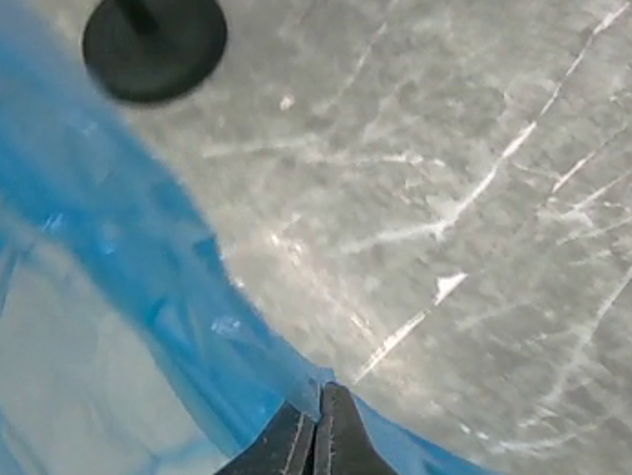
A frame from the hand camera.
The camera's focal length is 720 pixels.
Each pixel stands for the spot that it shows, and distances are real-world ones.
The spot at (114, 390) and the spot at (406, 302) sit about 0.203 m from each other.
The spot at (450, 52) sits 0.512 m from the camera.
The distance between the camera and the spot at (114, 390) comes out to 0.477 m.
As far as I can tell, the spot at (406, 302) is 0.452 m from the camera.
